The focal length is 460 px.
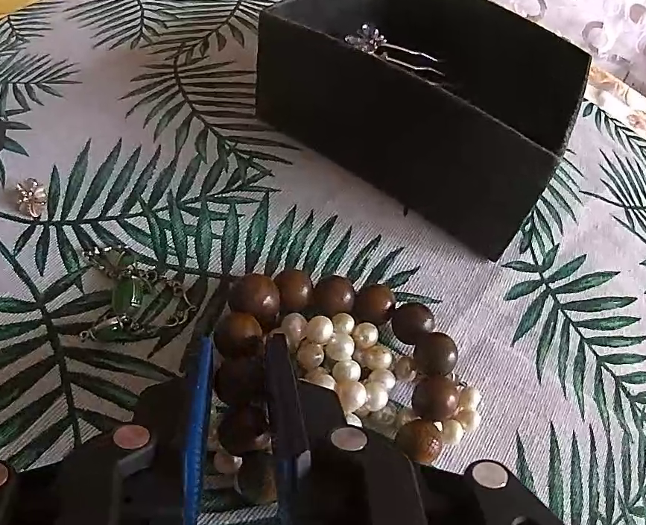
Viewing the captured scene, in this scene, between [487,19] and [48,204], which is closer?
[48,204]

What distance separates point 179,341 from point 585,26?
2.119 m

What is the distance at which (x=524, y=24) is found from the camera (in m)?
0.211

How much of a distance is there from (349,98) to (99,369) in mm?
131

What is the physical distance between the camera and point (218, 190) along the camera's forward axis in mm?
178

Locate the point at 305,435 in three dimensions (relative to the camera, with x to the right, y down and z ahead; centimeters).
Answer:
(-0.2, 3.2, 8.1)

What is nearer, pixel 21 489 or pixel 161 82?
pixel 21 489

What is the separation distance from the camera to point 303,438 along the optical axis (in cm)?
8.0

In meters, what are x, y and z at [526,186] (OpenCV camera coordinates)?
(0.071, -0.025, 0.146)

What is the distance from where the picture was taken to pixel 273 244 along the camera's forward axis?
0.546ft

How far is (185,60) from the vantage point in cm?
23.4

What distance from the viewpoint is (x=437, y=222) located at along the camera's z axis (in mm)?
182

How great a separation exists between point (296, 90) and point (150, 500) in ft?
0.529

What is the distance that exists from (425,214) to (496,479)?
0.418 feet

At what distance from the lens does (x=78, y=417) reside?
0.381 feet

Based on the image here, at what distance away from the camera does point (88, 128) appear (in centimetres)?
18.9

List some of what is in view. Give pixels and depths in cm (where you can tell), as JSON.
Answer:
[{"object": "hairpin", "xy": [391, 47], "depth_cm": 22.0}, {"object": "pearl string", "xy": [346, 353]}, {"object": "brown wooden bead bracelet", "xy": [339, 300]}, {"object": "black open box", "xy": [413, 107], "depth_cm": 15.4}, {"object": "small gold flower brooch", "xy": [31, 196], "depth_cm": 15.9}, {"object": "green-stone chain", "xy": [134, 300]}]

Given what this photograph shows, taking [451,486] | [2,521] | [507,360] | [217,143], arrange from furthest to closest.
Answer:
[217,143] > [507,360] > [451,486] > [2,521]
